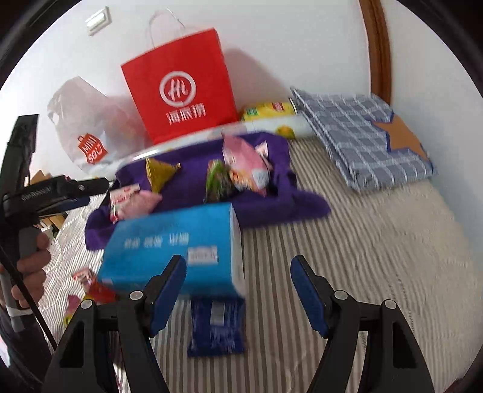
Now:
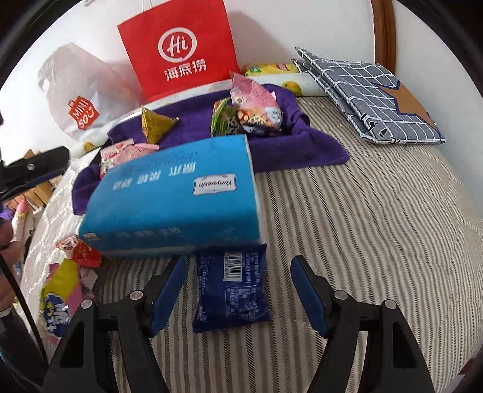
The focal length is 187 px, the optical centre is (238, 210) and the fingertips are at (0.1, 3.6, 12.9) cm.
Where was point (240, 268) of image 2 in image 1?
[223, 315]
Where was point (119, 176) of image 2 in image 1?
[129, 233]
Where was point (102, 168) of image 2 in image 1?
[112, 211]
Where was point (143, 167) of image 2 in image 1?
[148, 229]
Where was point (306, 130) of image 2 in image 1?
[289, 192]
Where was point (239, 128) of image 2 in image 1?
[231, 186]
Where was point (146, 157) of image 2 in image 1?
[150, 216]
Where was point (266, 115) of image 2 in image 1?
[252, 178]
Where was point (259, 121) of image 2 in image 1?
[247, 185]
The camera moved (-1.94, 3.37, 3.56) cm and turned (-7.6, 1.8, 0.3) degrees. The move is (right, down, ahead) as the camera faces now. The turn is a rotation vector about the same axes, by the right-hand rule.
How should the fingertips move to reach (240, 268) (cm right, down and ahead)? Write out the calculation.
Match in image 1: (223, 315)
Lens distortion: too large to triangulate
Depth ~ 12.3 cm
Right of the camera ~ 0.1 cm
Down from the camera ~ 4.0 cm
Offset = (right, down, depth) - fingertips = (0.1, 4.0, 12.3) - (0.1, 3.6, 12.9) = (0.0, 0.4, -0.6) cm
Would closing now pinch that exact spot? yes
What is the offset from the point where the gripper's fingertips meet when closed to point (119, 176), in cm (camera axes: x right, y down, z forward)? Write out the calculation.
Match in image 1: (129, 233)
Lens distortion: too large to triangulate
Depth ~ 14.0 cm
Right of the camera ~ -10.6 cm
Down from the camera ~ -3.0 cm
Offset = (right, down, depth) - fingertips = (-10.6, -3.0, 14.0) - (0.1, 3.6, 12.9) = (-10.7, -6.6, 1.1) cm
Would closing now pinch that exact spot? no
